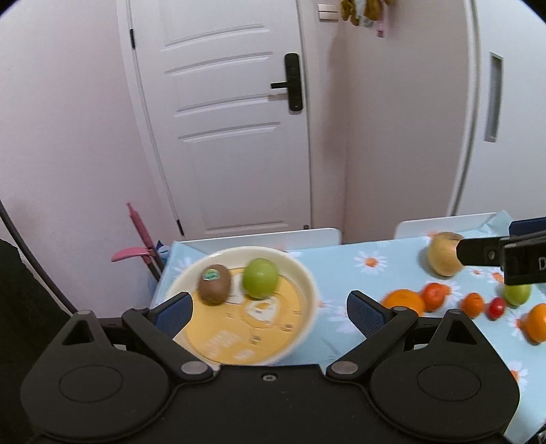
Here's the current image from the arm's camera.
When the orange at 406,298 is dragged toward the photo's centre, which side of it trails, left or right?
Right
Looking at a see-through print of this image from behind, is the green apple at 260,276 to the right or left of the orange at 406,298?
Right
